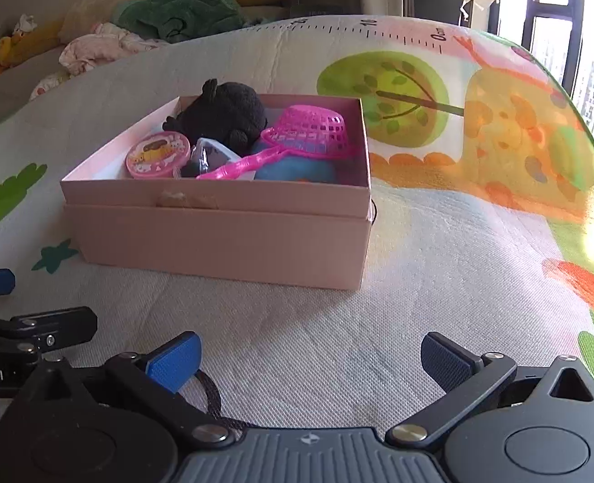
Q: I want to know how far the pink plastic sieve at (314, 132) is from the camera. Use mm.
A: It's 256mm away.
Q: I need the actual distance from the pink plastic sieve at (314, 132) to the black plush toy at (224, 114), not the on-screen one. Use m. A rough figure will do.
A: Estimated: 0.08m.
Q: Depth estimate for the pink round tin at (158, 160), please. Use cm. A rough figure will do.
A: That's 25cm.
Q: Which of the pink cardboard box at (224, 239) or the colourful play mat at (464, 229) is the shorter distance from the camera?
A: The nearer one is the pink cardboard box.
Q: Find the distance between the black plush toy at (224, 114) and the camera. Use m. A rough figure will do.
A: Maybe 0.27m.
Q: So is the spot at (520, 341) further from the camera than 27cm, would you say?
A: no
